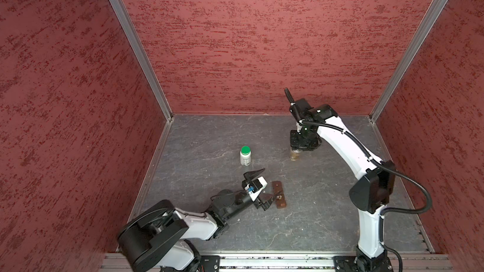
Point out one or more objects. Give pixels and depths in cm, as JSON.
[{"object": "white pill bottle green cap", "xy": [245, 152], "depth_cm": 95.7}]
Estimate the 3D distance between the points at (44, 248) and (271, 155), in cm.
82.0
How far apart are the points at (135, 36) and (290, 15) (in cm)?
65.0
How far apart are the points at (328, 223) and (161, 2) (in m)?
1.08
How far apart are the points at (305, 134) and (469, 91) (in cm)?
54.8
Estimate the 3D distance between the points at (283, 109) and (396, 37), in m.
0.62
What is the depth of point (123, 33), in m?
0.88
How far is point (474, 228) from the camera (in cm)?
68.1
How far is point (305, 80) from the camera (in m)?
1.08
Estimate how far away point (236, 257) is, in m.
0.80
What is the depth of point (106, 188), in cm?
78.5
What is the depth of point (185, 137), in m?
1.14
